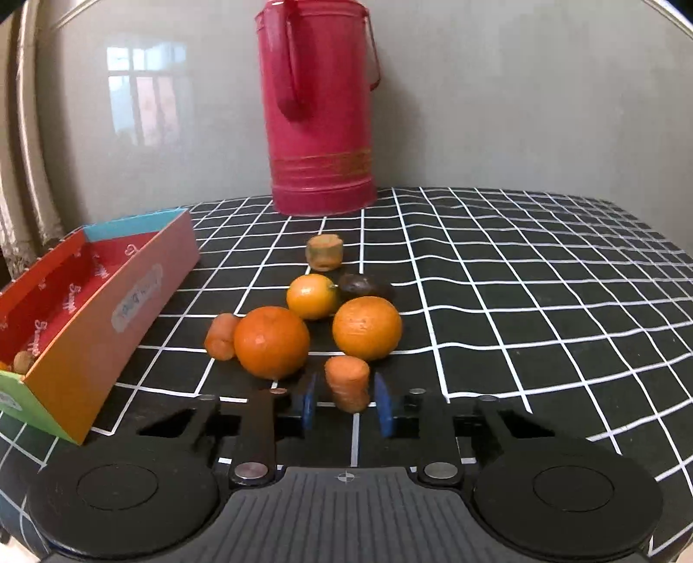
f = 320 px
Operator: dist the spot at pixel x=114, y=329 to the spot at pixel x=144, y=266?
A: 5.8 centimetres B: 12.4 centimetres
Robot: A
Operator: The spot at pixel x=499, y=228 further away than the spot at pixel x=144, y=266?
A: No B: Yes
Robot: B
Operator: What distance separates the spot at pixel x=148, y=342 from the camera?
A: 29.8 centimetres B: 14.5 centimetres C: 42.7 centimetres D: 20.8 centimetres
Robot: D
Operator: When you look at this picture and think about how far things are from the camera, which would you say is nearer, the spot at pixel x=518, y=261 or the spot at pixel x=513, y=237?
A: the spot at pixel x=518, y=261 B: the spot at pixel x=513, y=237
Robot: A
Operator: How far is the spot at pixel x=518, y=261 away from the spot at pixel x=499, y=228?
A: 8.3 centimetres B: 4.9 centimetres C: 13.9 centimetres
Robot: A
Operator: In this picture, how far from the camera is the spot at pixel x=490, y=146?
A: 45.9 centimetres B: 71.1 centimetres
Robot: A
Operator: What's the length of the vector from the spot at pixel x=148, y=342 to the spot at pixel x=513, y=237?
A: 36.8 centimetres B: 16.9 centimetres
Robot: A
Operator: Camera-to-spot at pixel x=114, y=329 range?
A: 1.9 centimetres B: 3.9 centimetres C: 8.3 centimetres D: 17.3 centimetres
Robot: D
